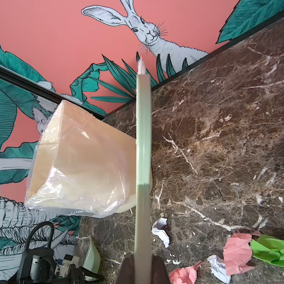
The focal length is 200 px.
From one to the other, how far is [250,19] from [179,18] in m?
0.16

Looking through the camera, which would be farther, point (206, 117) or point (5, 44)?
point (5, 44)

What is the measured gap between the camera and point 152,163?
56.2 centimetres

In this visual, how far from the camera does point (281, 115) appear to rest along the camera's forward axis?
13.17 inches

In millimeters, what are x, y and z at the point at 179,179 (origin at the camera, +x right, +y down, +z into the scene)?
(90, 85, 462)

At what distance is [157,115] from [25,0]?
440 millimetres

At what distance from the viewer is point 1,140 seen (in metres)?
0.76

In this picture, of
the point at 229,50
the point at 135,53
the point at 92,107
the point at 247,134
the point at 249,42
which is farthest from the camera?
the point at 92,107

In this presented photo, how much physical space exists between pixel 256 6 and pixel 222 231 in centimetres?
43.1

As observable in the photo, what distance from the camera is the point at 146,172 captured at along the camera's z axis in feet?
0.32

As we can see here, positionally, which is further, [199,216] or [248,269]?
[199,216]

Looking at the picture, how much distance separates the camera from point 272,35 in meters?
0.40

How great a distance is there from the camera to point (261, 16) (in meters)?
0.44

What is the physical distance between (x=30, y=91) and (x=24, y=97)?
0.04 meters

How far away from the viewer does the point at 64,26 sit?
56.3cm

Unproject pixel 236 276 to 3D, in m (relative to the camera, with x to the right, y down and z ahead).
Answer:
(0.153, 0.204, 0.306)

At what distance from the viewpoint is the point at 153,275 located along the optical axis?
75mm
